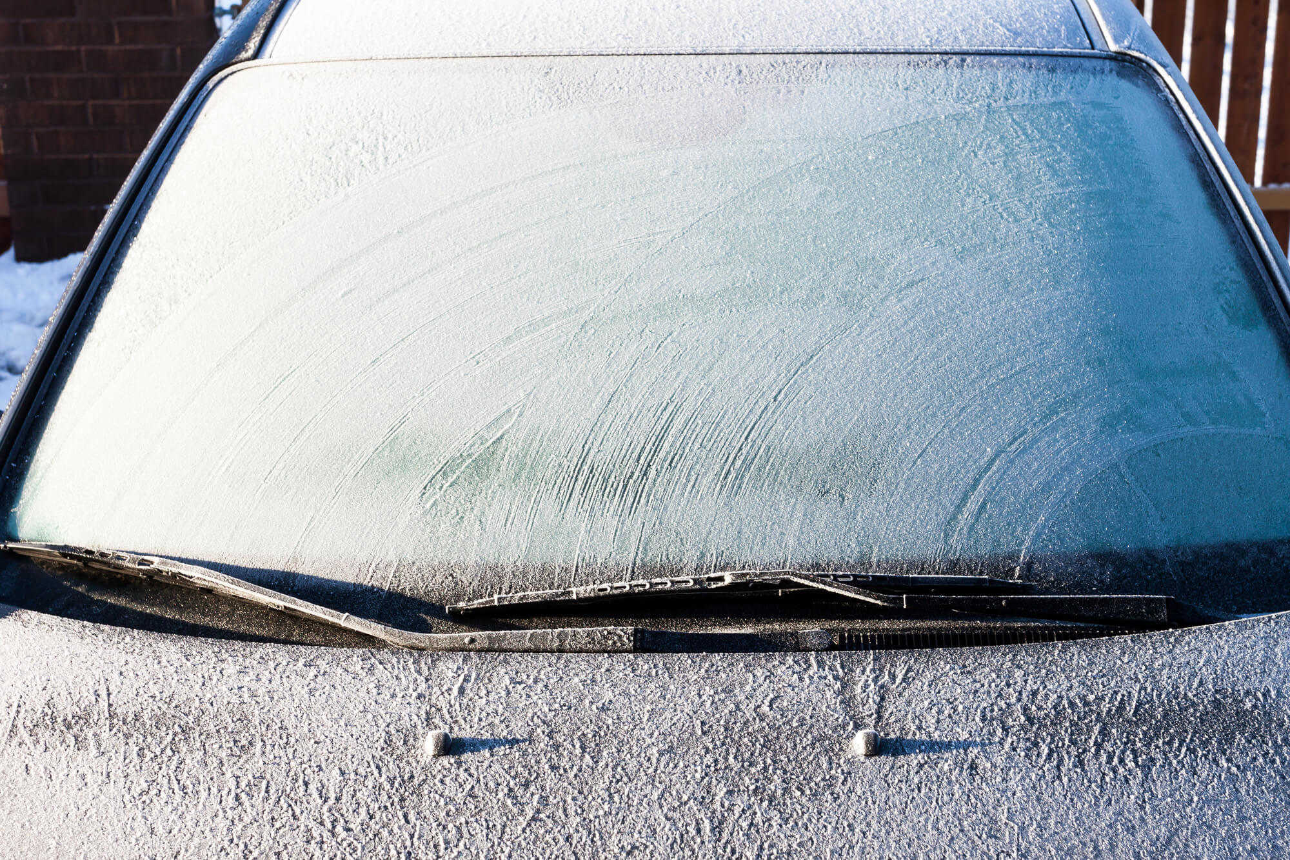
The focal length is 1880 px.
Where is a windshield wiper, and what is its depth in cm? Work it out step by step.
Position in the image: (873, 597)
Edges: (447, 610), (1228, 616)
Size in the image = sqrt((1228 - 447)^2 + (616 - 610)^2) = 781 px
Actual size: about 78.9 cm
Distance from the camera = focal length * actual size / size in the image = 1880 * 78.9 / 781 = 189.9 cm
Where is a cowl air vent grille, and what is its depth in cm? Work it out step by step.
Position in the image: (966, 637)
Edges: (837, 642), (1139, 631)
Size in the image = sqrt((1139 - 837)^2 + (642 - 631)^2) = 302 px
Actual size: about 30.1 cm
Distance from the camera = focal length * actual size / size in the image = 1880 * 30.1 / 302 = 187.4 cm
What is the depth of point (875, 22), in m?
2.357
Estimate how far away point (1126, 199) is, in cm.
219.3
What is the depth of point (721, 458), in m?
1.974
